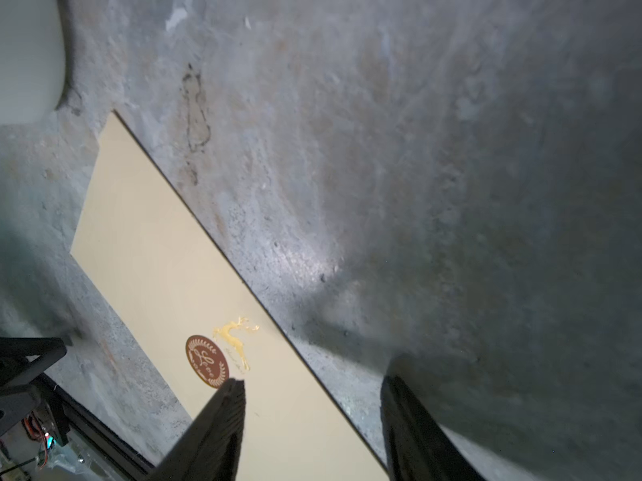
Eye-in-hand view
Give the depth of the surface at <260, 388> relative to the camera. Answer in meters.
Answer: 0.129
Give the depth of the surface at <114, 236> relative to the camera. Answer in meters.
Answer: 0.137
Give the depth of the surface at <410, 422> relative to the camera. Answer in meters.
Answer: 0.077
Give the depth of the surface at <357, 273> relative to the camera. Answer in meters.
Answer: 0.091
Give the depth of the surface at <522, 453> relative to the camera. Answer in meters.
Answer: 0.089
Give the depth of the surface at <342, 338> relative to the camera. Answer in meters.
Answer: 0.101
The surface at <165, 101> — depth, in meters?
Answer: 0.099
Could you work out the distance between the surface at <342, 338> and the surface at <260, 388>, in meters?
Answer: 0.056
